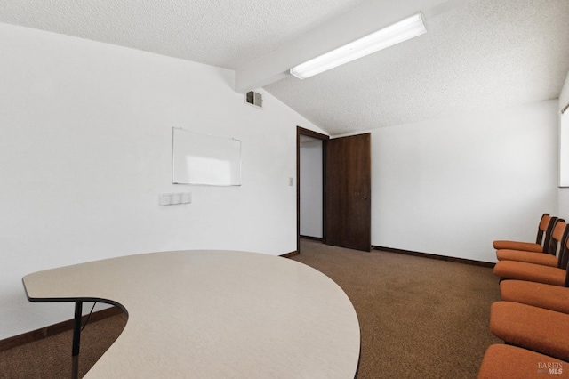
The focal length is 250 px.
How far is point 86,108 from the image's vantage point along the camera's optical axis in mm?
2154

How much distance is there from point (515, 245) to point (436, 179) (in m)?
1.50

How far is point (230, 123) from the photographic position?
330 centimetres

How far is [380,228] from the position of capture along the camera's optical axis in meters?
4.75

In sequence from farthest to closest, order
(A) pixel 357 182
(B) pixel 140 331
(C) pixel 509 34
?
1. (A) pixel 357 182
2. (C) pixel 509 34
3. (B) pixel 140 331

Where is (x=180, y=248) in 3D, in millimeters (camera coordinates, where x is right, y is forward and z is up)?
(-1146, 2764, -654)

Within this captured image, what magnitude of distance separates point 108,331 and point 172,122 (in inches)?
80.0

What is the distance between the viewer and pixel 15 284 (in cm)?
186

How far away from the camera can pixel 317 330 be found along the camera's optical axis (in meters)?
0.70

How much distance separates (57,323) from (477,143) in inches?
210

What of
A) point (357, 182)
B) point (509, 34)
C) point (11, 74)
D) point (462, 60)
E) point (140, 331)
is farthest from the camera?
point (357, 182)

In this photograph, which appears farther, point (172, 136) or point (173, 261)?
point (172, 136)

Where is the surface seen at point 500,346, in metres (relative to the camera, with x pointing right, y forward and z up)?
(0.88, 1.01, -0.64)

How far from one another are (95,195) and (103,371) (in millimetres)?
2097

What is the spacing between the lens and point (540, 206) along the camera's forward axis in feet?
10.9

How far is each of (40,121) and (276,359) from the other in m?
2.50

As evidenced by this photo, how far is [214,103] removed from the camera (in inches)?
123

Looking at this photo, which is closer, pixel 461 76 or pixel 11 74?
pixel 11 74

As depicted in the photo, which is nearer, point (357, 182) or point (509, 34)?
point (509, 34)

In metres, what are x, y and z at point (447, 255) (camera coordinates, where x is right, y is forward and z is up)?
(2.61, 3.99, -1.06)

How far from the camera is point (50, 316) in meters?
2.01

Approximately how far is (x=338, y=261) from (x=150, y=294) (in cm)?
347

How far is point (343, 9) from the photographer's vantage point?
2170 millimetres
